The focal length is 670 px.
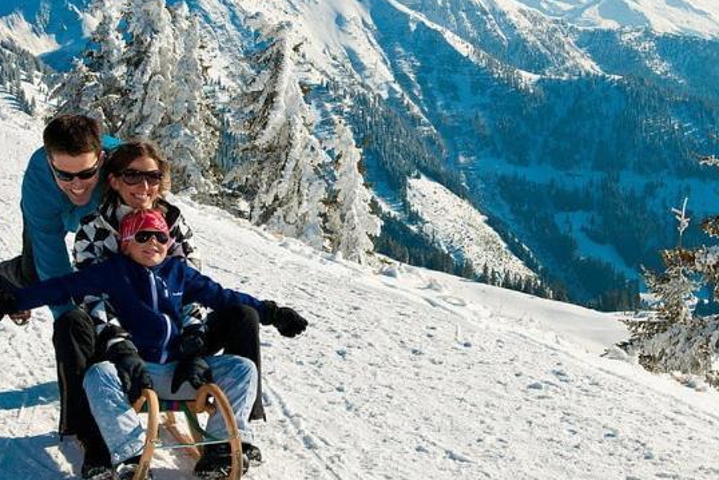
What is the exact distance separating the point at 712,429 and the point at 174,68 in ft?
89.6

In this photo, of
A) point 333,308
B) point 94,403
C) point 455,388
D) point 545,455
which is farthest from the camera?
point 333,308

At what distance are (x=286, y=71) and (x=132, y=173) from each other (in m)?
21.3

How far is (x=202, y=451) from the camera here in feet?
13.8

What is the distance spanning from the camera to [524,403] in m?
6.19

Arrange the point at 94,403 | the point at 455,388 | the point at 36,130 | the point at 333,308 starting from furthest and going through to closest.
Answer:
1. the point at 36,130
2. the point at 333,308
3. the point at 455,388
4. the point at 94,403

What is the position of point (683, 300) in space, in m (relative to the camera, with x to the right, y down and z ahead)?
(8.26, 1.51, 17.40)

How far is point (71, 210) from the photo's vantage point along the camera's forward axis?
522cm

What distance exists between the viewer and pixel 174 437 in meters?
4.63

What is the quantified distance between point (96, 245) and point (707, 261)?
50.0 ft

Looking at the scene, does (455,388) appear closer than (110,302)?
No

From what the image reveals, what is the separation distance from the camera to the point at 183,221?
16.3 feet

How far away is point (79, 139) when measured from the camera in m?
4.69

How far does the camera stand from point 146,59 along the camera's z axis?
2825cm

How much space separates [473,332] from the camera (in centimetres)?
816

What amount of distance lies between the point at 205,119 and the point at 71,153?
28449 millimetres

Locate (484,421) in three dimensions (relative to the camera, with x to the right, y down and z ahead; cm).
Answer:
(104, 151, 574)

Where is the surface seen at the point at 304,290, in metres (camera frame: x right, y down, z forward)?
(-0.78, 0.70, 9.41)

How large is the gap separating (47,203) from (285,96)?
20608 millimetres

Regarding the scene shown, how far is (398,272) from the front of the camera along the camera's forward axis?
11594 millimetres

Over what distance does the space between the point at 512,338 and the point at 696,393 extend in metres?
2.01

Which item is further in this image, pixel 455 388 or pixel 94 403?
pixel 455 388

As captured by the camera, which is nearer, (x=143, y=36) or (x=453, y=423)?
(x=453, y=423)
